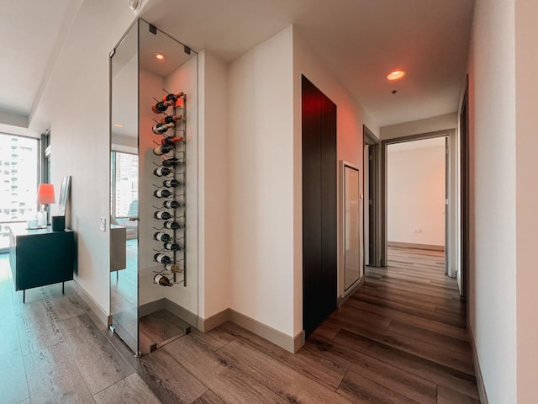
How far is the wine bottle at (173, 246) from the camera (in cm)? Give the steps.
Edges: (163, 244), (181, 248)
Real span ≈ 18.0 cm
Apparent span = √((181 − 163)² + (248 − 244)²) = 18 px
Focal length ≈ 220 px
Depth = focal length × real span ÷ apparent span = 220 × 18.0 ÷ 18 = 220.0 cm
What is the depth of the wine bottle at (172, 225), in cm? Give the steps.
Edges: (163, 225), (182, 226)
Real span ≈ 18.6 cm
Apparent span = √((182 − 163)² + (226 − 225)²) = 19 px
Depth = focal length × real span ÷ apparent span = 220 × 18.6 ÷ 19 = 215.4 cm
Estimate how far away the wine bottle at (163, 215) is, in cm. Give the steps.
Edges: (153, 215), (171, 216)
Real span ≈ 17.2 cm
Apparent span = √((171 − 153)² + (216 − 215)²) = 18 px
Depth = focal length × real span ÷ apparent span = 220 × 17.2 ÷ 18 = 210.2 cm
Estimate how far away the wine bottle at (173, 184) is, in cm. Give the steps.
Edges: (162, 184), (181, 182)
Real span ≈ 18.1 cm
Apparent span = √((181 − 162)² + (184 − 182)²) = 19 px
Depth = focal length × real span ÷ apparent span = 220 × 18.1 ÷ 19 = 209.6 cm
